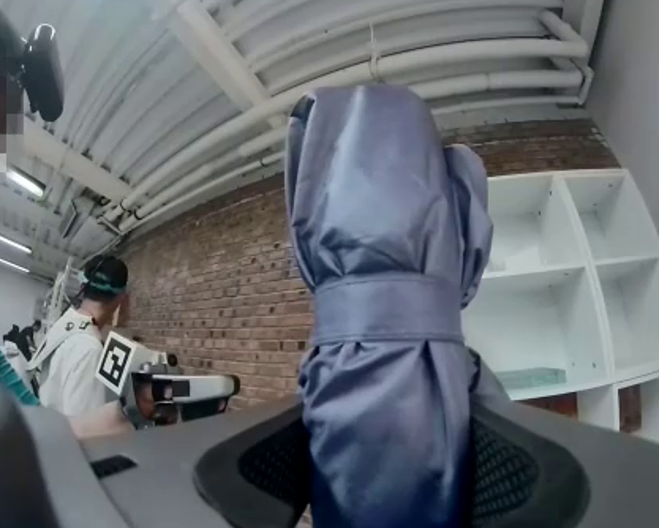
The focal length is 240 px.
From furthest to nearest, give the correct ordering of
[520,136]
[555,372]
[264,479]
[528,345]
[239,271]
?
[239,271], [520,136], [528,345], [555,372], [264,479]

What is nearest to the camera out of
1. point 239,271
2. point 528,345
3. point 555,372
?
point 555,372

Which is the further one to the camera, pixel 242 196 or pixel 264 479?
pixel 242 196

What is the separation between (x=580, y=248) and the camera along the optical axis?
424 millimetres

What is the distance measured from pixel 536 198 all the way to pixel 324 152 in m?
0.900

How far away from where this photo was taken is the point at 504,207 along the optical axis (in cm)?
69.8

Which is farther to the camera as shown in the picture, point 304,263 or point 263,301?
point 263,301

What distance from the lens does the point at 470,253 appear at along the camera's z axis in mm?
84

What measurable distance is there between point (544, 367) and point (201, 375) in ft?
5.651

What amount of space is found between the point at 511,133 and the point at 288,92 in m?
1.158

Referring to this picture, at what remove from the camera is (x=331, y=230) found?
8.2 cm

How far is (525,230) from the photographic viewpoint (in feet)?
2.305

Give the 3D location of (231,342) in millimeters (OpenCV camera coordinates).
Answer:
(-557, 423, 1296)

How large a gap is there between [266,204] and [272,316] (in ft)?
2.435

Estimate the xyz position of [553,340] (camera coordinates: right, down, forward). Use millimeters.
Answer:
(734, 253, 546)

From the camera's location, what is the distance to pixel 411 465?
0.053m

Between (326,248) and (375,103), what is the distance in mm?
68

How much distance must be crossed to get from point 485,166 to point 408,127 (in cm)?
118.7

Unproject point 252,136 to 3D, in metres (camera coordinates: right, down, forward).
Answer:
(-0.513, -0.800, 1.459)

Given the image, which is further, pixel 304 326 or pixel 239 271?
pixel 239 271

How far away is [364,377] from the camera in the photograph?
64 millimetres

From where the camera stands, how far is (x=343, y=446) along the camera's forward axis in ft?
0.194

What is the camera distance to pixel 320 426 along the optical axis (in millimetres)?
64
